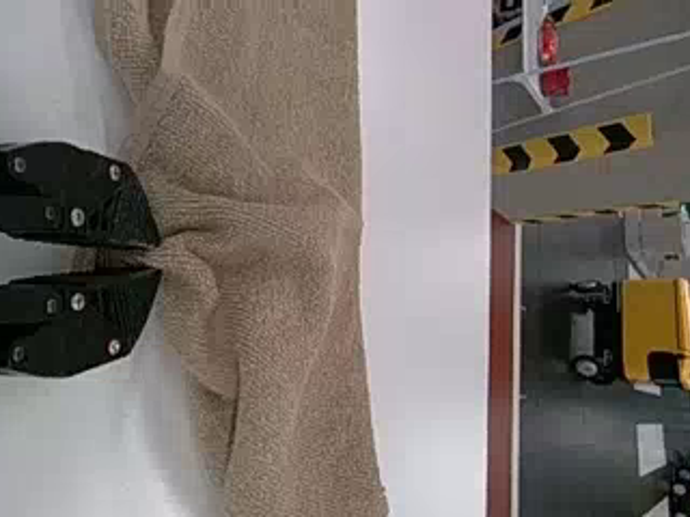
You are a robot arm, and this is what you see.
[request] Say which is nearer to the lens: the yellow vehicle located at (658, 324) or point (609, 253).
[reply] the yellow vehicle located at (658, 324)
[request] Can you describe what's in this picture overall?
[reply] A black two-fingered gripper is pinching a crumpled piece of brown fabric on a white surface. Beyond the surface's edge is a floor area with yellow and black striped markings and a yellow wheeled machine. The background appears turned on its side.
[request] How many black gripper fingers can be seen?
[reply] Two black fingers
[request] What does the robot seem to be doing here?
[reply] Gripping a brown cloth, perhaps to fold or move it
